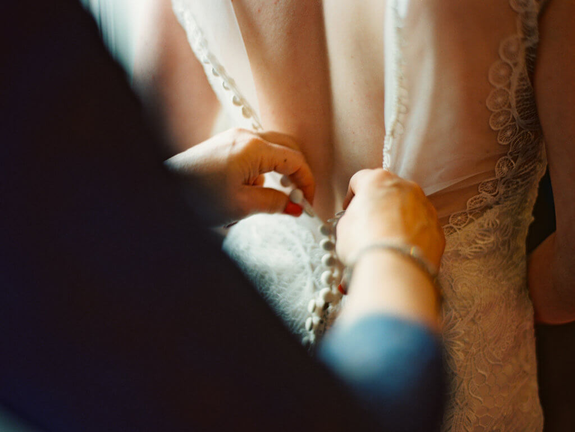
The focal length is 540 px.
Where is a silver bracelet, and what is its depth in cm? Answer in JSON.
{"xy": [396, 248], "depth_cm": 39.0}
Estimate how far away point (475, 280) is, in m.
0.487
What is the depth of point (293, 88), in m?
0.482
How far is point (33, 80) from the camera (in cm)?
26.3
